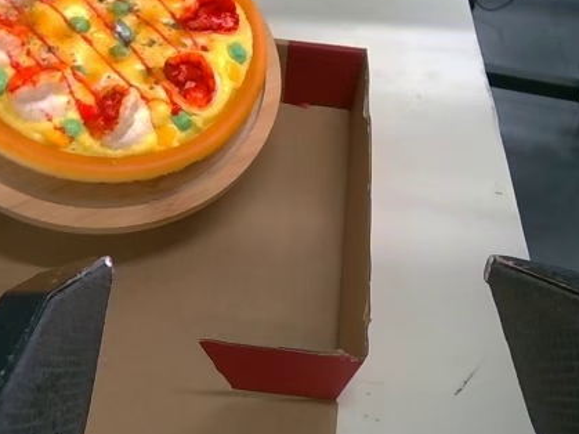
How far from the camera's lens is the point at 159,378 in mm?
218

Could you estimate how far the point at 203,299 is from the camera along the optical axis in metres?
0.244

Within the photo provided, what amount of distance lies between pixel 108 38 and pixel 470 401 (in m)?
0.231

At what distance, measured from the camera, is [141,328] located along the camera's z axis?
231 mm

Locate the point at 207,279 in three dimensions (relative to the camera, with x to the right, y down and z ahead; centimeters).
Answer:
(-3.8, 2.9, 25.1)

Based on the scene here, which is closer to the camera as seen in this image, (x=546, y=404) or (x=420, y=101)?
(x=546, y=404)

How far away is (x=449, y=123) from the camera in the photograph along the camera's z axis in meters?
0.357

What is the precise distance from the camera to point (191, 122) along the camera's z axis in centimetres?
24.9

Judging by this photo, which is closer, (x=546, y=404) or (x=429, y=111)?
(x=546, y=404)

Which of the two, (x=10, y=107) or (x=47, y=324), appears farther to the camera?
(x=10, y=107)

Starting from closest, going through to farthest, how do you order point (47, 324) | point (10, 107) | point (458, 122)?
point (47, 324)
point (10, 107)
point (458, 122)

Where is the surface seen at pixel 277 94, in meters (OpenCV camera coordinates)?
(-0.007, -0.066, 0.294)

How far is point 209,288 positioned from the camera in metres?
0.248

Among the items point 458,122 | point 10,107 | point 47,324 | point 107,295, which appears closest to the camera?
point 47,324

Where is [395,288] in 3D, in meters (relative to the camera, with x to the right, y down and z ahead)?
(0.050, 0.034, 0.262)

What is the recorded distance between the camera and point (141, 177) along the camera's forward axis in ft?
0.769

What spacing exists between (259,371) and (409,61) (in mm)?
276

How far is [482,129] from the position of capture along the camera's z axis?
0.358 m

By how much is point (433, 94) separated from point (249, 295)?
209 millimetres

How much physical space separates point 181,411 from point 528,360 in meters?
0.155

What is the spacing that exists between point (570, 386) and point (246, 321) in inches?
6.79

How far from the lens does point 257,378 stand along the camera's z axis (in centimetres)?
21.3

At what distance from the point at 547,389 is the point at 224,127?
19.6cm
